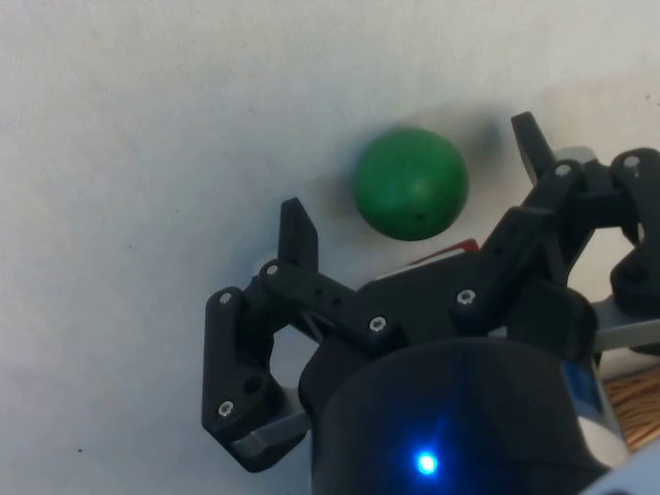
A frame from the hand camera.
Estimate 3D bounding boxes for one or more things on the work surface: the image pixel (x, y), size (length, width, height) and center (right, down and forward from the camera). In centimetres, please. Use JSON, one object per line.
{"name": "green ball", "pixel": [410, 184], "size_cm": [4.0, 3.4, 4.4], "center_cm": [3.0, -2.9, 24.0]}

